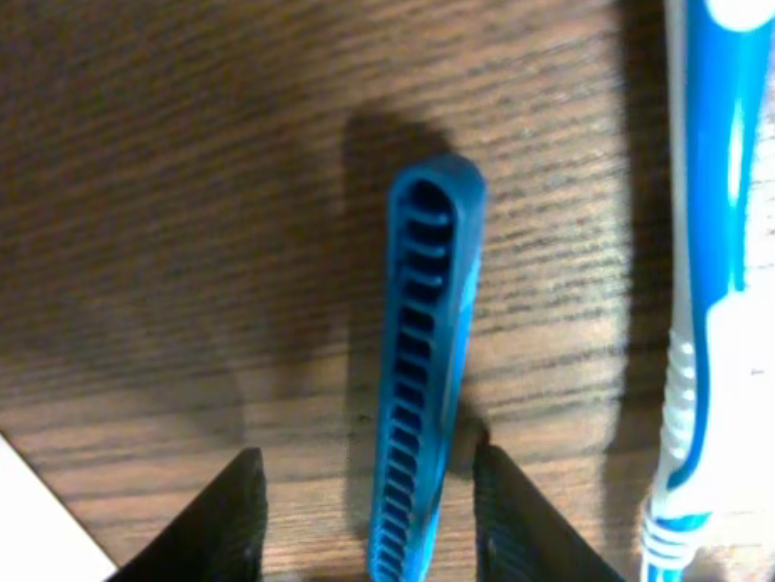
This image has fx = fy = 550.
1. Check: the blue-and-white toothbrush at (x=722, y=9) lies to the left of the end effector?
no
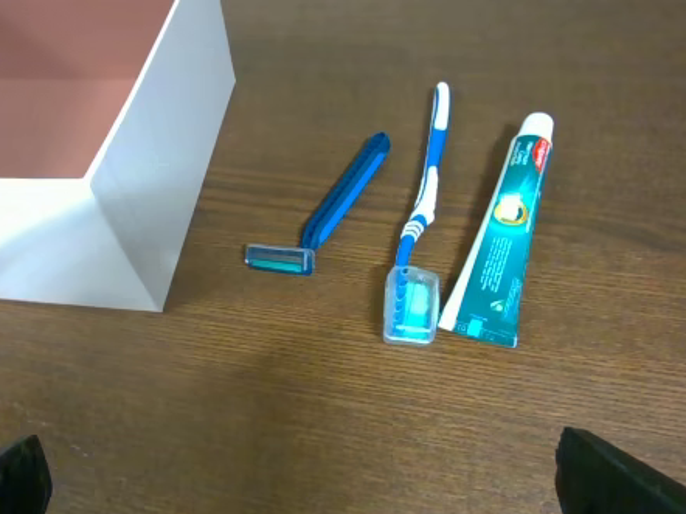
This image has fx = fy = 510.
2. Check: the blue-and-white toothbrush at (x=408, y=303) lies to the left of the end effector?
no
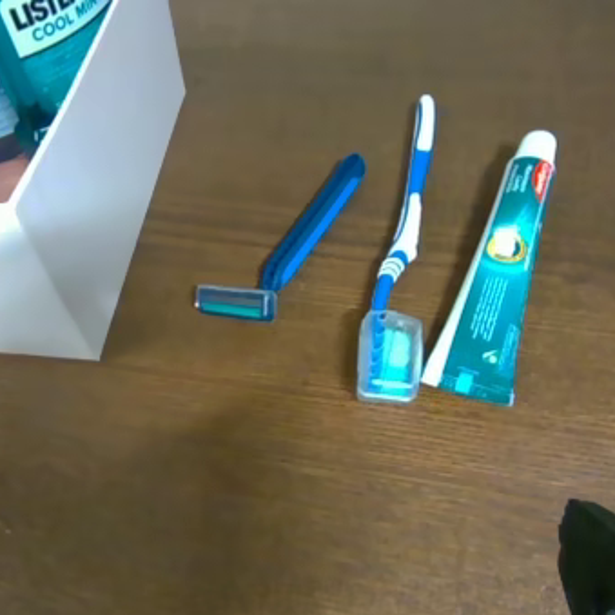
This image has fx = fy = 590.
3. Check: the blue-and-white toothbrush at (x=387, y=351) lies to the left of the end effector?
no
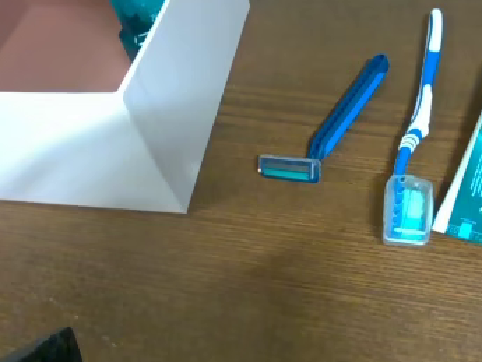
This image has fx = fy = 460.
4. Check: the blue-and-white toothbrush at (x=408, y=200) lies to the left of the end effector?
no
